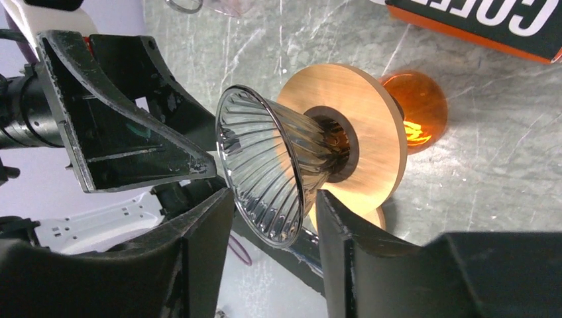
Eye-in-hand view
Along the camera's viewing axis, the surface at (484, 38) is 204 millimetres out.
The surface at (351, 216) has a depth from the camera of 101 millimetres.
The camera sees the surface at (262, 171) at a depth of 220 millimetres.
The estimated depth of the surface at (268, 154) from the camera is 217 millimetres.
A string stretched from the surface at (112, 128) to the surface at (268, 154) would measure 106 millimetres.
